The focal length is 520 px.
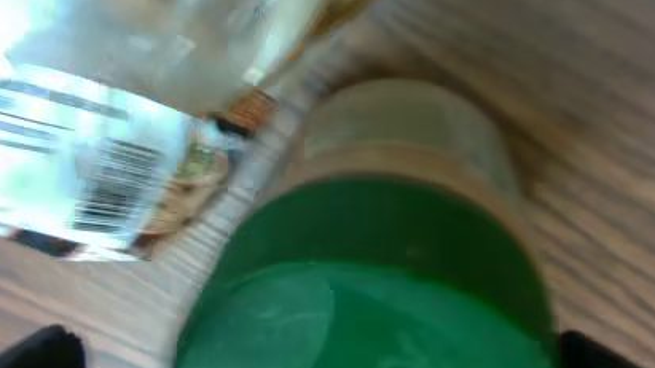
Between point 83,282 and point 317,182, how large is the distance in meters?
0.153

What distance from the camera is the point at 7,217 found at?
0.352 ft

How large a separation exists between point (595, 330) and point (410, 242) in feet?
0.417

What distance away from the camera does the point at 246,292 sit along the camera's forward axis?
0.077 meters

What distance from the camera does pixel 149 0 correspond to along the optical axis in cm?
9.4

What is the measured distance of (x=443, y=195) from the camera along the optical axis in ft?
0.291

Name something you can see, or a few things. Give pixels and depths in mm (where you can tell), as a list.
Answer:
- printed barcode label (105, 182): 116 mm
- green-lidded jar (368, 336): 76 mm
- clear pouch (75, 72)

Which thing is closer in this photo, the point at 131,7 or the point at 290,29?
the point at 131,7

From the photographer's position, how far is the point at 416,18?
134mm

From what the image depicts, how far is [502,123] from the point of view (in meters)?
0.143

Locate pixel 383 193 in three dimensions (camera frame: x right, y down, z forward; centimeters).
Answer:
(0.9, 0.2, 8.6)

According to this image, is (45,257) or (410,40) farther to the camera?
(45,257)

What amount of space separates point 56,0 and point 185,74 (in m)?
0.030

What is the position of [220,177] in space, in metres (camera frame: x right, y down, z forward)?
(-0.029, -0.002, 0.139)

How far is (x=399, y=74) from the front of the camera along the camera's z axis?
0.142 m

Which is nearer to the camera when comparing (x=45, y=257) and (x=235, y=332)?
(x=235, y=332)

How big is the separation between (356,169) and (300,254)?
0.024 m

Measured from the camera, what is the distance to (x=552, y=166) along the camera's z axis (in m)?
0.146
